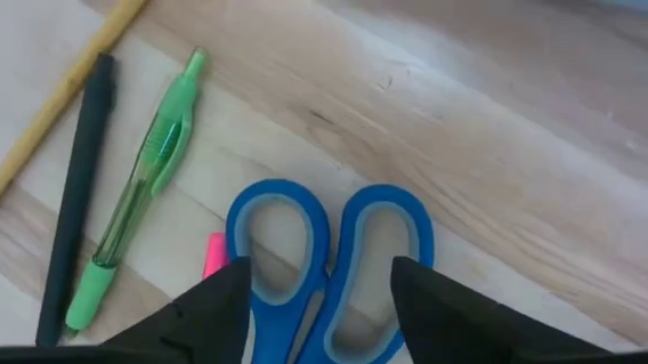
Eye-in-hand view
### Suppose the yellow pencil at (37,127) leans over sideways onto the scissors at (321,263). Which side of the yellow pencil at (37,127) should be propped, left or right, camera's view?
right

### To give the green pen at (144,184) more sideways clearance from the scissors at (321,263), which way should the green pen at (144,184) be slid in the image, left or right?
left

### Viewing this photo on a small screen that starts at the top and scrolls down, which of the yellow pencil at (37,127) or the scissors at (321,263) comes into view last?
the scissors

### If a pan meant to centre the yellow pencil at (37,127) went the wrong way, which edge of the view would the yellow pencil at (37,127) drift toward, left or right?
left

